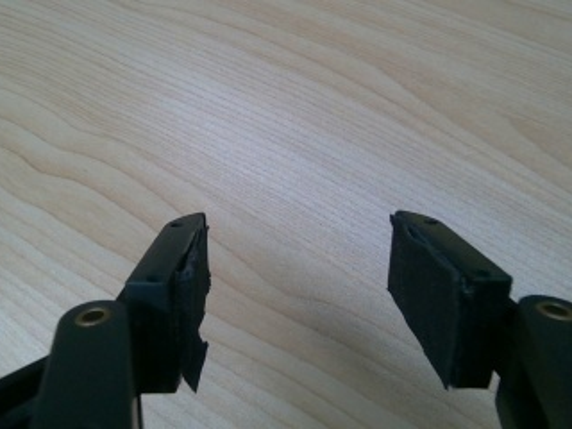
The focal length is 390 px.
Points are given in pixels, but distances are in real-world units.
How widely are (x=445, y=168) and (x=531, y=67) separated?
69 millimetres

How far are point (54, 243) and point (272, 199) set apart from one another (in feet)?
0.32

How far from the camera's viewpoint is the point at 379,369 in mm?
139

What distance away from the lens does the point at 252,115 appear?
0.18 metres

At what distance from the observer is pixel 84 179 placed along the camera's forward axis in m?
0.18

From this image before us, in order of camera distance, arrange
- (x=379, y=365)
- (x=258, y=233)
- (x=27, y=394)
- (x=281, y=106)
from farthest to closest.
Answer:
(x=281, y=106), (x=258, y=233), (x=379, y=365), (x=27, y=394)

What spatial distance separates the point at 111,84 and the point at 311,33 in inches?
4.25

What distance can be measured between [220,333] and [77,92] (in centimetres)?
14.8

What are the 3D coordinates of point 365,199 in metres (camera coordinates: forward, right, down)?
(0.165, 0.033, -0.006)

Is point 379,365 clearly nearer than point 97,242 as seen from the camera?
Yes

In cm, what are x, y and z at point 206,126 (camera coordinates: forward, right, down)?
(18.4, -3.8, -4.2)

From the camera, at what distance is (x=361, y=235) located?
0.16 m

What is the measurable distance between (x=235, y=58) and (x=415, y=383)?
0.554 ft

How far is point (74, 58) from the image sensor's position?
0.21 meters

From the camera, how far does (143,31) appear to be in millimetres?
211

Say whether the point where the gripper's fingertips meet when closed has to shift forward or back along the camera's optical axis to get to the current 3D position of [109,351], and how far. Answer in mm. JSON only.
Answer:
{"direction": "back", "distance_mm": 55}

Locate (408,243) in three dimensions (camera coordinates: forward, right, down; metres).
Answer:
(0.091, 0.028, 0.007)

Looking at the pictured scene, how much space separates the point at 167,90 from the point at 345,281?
0.13 metres

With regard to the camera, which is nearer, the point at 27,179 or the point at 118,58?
the point at 27,179

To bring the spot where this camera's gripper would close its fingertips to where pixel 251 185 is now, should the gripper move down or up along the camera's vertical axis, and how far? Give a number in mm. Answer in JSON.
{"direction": "up", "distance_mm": 22}

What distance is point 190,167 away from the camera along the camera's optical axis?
6.94 inches

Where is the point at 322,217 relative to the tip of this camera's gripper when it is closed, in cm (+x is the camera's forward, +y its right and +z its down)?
(5.0, 1.2, -0.7)

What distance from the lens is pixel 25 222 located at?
17.1 centimetres

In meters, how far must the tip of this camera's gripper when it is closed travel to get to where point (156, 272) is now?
0.05

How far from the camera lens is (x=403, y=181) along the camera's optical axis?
167 millimetres

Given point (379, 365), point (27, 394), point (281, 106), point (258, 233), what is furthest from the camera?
point (281, 106)
